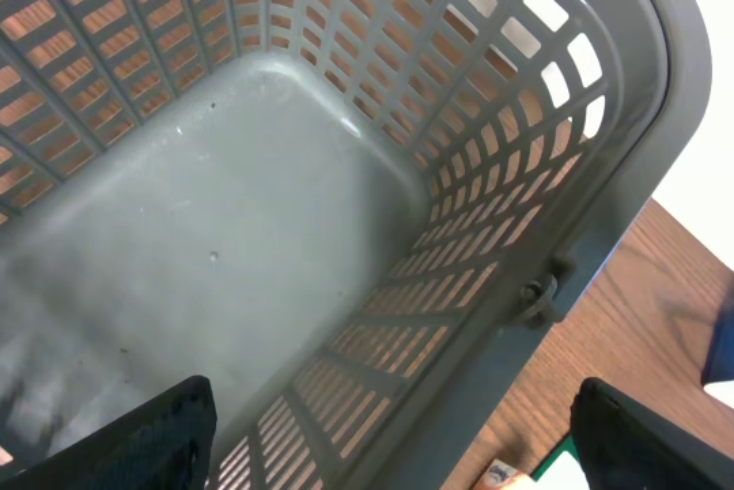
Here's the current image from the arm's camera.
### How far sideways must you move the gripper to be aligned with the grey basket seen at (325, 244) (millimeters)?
left: 58

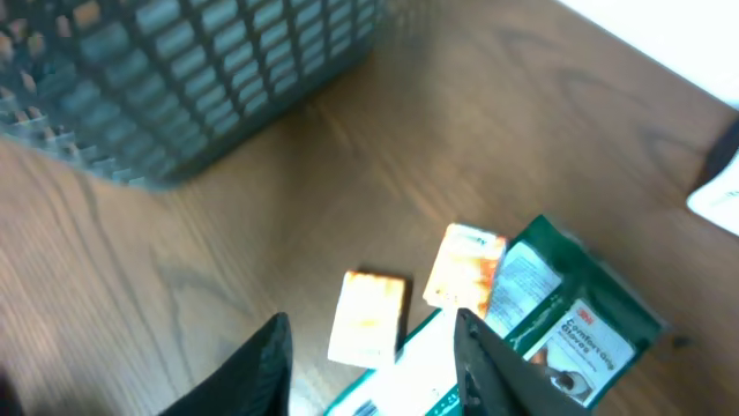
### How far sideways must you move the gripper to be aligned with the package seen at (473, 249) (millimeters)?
right: 93

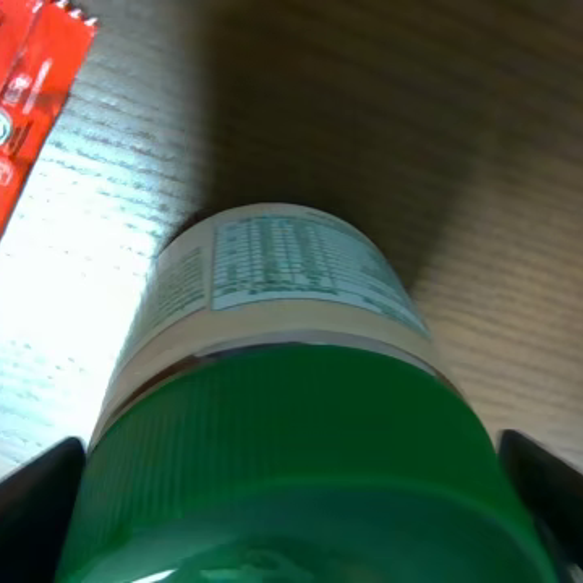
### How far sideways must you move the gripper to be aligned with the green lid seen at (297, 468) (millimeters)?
right: 2

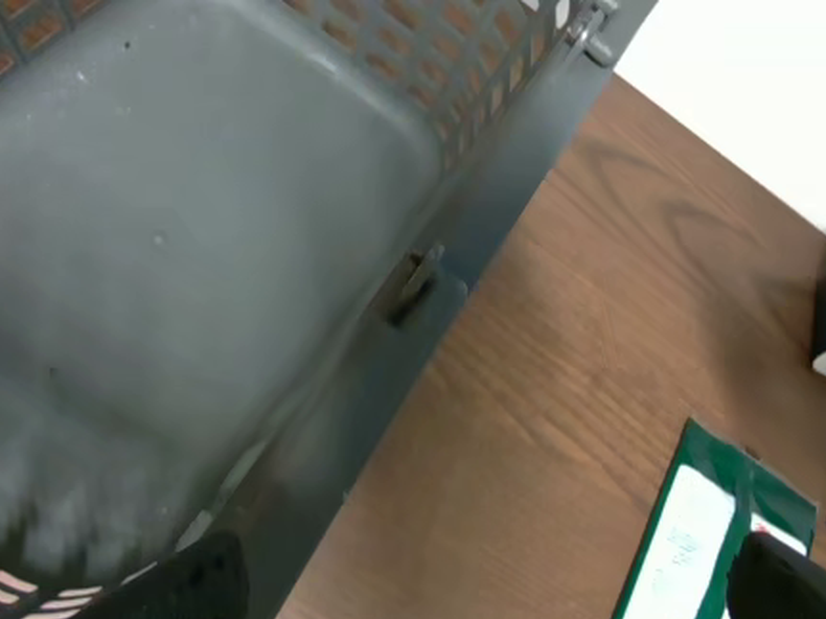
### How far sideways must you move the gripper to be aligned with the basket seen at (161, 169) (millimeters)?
left: 199

